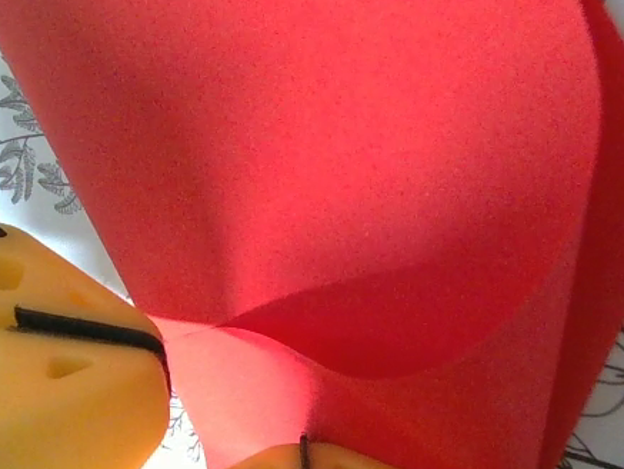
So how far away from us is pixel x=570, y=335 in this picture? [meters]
0.057 metres.
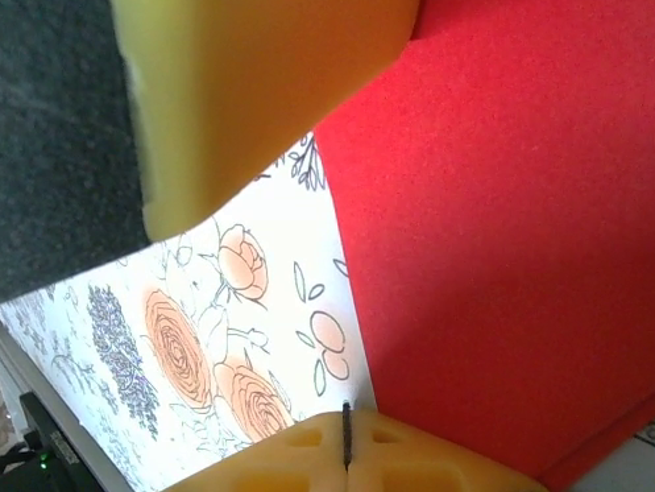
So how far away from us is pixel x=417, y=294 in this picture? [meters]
0.073 metres.
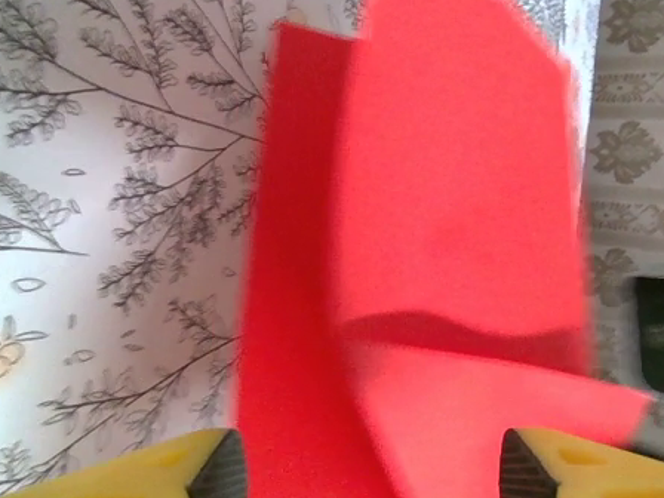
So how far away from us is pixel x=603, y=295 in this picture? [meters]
0.627 metres.
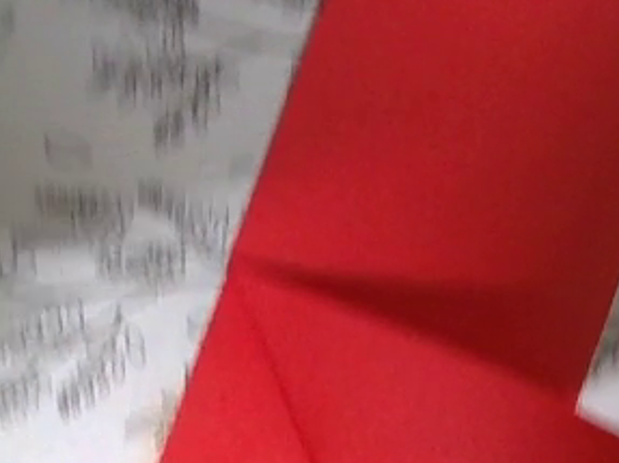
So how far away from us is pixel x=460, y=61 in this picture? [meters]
0.166 metres.
